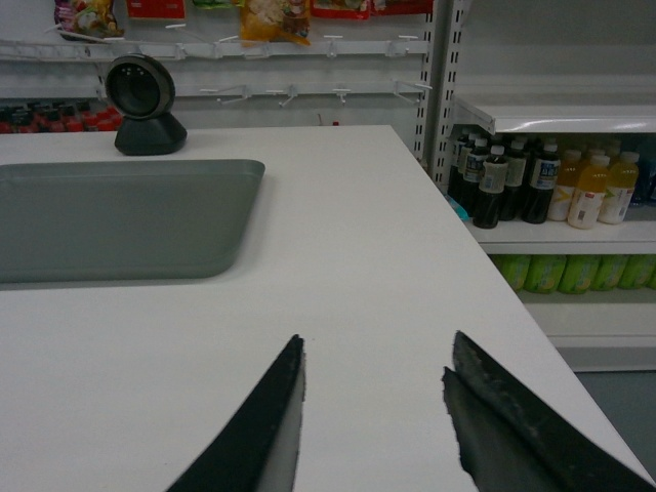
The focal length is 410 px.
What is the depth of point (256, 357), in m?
0.252
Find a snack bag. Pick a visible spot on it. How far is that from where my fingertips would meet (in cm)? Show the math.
Where the fingertips would meet: pixel (371, 346), depth: about 10.1 cm
Snack bag: pixel (268, 19), depth: about 102.5 cm
Ahead = object depth - fingertip depth = 102.5 - 10.1 = 92.4 cm
Right of the fingertips: about -17.7 cm
Down from the fingertips: about -61.3 cm
Distance = sqrt(ahead^2 + right^2 + down^2) = sqrt(92.4^2 + (-17.7)^2 + (-61.3)^2) = 112.3 cm
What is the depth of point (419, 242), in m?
0.382
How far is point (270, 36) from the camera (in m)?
1.060
